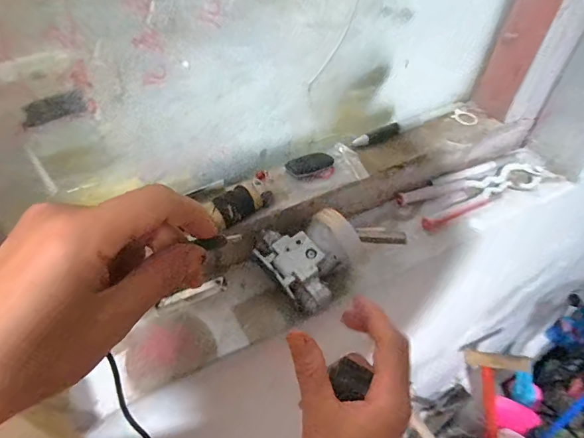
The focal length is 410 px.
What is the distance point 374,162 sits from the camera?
0.372 meters

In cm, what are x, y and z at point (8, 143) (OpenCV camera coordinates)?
(-16.4, -4.3, 23.6)

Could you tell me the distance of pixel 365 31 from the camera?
0.318 meters

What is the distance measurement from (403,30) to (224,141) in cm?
17.2

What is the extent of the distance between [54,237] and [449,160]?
36.2 centimetres

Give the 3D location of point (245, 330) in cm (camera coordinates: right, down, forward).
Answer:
(-3.6, 8.5, 31.4)

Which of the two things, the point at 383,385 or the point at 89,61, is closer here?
the point at 89,61

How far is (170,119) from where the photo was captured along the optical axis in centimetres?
28.1

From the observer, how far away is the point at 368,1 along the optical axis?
0.301 meters

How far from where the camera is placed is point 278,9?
26.7cm

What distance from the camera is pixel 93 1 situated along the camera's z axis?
21.2cm

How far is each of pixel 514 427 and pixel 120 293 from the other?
94.4 centimetres

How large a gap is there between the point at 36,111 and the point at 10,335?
0.142 metres

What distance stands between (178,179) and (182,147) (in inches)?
1.06

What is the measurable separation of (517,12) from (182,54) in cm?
31.4

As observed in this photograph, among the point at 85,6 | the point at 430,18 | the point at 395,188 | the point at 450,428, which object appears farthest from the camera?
the point at 450,428

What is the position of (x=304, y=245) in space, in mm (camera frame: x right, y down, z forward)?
(9, 20, 313)

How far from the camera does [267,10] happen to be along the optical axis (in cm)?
26.3

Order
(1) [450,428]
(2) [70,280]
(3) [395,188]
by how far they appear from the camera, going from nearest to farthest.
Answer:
(2) [70,280], (3) [395,188], (1) [450,428]

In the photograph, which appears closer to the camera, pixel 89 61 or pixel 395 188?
pixel 89 61

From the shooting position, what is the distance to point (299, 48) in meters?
0.298

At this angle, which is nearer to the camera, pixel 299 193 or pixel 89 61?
pixel 89 61

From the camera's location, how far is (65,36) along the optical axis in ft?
0.712
